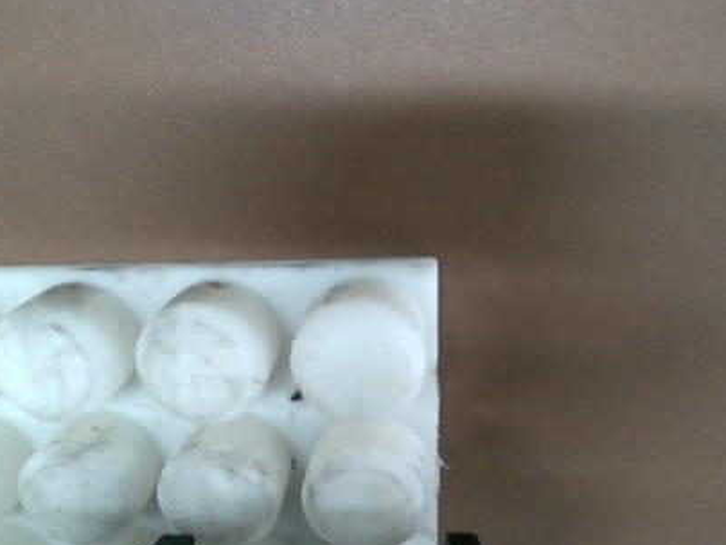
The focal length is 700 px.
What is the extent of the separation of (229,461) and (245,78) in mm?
79

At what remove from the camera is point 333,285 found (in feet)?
0.483

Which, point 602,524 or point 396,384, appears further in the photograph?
point 602,524

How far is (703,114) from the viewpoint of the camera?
0.457 ft

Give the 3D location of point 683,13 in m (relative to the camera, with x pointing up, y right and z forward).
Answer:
(0.049, 0.061, 0.135)

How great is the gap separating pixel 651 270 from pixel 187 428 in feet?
0.355

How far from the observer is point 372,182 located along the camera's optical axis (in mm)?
148

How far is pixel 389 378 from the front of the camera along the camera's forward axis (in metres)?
0.135

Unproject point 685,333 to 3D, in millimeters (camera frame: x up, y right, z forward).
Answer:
(-14, 71, 152)

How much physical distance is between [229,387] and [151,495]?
1.73 inches

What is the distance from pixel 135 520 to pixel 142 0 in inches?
4.56

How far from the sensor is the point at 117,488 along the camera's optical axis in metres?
0.149

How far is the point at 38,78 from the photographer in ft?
0.481

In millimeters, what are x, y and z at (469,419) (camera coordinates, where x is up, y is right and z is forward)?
(-35, 25, 161)

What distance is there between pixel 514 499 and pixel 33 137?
0.450 ft

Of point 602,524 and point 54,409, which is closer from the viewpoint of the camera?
point 54,409

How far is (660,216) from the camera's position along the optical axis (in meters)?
0.145

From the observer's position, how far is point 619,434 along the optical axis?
0.159 m

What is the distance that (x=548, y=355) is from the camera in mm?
155

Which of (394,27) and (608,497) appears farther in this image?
(608,497)
